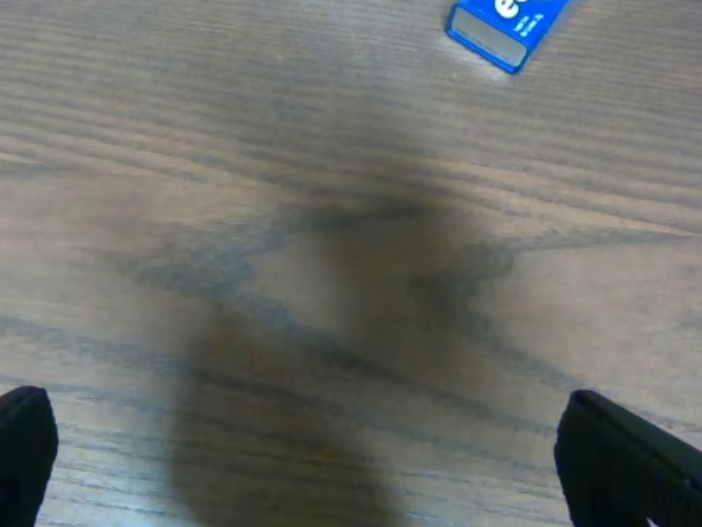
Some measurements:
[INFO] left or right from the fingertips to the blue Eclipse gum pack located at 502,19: Right.
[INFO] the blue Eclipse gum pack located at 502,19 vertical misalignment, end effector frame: 5 centimeters up.
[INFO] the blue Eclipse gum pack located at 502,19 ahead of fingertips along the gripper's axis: 17 centimeters.
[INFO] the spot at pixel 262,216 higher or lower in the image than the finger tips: Higher.
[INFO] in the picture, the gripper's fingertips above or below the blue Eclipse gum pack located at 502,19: Below.
